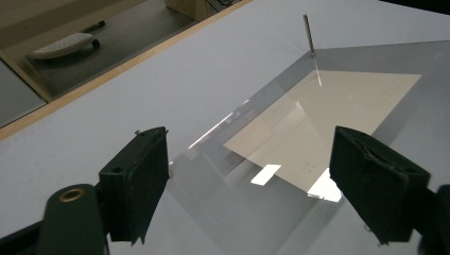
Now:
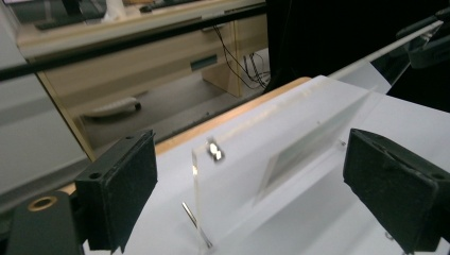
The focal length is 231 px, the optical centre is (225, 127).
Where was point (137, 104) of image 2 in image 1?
[94, 41]
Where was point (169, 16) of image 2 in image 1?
out of view
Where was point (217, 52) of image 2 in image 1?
out of view
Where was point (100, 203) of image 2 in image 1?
on the gripper
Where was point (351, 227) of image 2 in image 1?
[316, 134]
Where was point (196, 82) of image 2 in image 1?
[160, 11]
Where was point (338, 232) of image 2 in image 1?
[302, 140]
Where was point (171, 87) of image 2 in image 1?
[131, 19]
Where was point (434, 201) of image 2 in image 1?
on the gripper
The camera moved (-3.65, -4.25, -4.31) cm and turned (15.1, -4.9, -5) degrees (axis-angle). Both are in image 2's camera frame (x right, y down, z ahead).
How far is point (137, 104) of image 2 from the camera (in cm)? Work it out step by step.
Match in image 1: (94, 41)
Lens distortion: small
Corrected for the turn = (94, 41) rotated by (-15.1, 4.9, 5) degrees = (131, 99)
Shift in x = 131 - 137 = -6 px, too small to triangulate
Estimated depth ≈ 187.5 cm
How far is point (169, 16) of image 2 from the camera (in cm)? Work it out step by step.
Match in image 1: out of view, so can't triangulate
Estimated depth ≈ 125.6 cm
